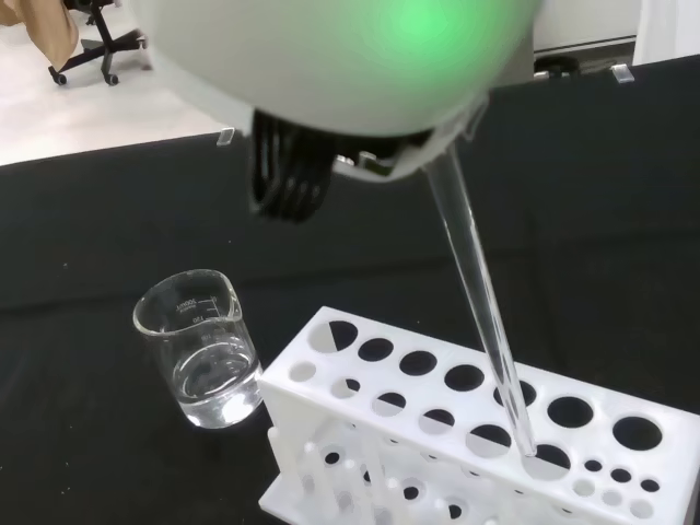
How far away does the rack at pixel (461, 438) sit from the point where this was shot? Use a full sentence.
The estimated depth of the rack at pixel (461, 438) from the camera is 33cm.

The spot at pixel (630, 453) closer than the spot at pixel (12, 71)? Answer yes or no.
yes

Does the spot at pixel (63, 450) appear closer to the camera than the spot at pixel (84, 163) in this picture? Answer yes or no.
yes

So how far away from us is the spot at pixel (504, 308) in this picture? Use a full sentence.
Seen from the camera, the spot at pixel (504, 308) lies at a depth of 53cm.

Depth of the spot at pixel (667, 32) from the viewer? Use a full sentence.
The spot at pixel (667, 32) is at a depth of 149cm.

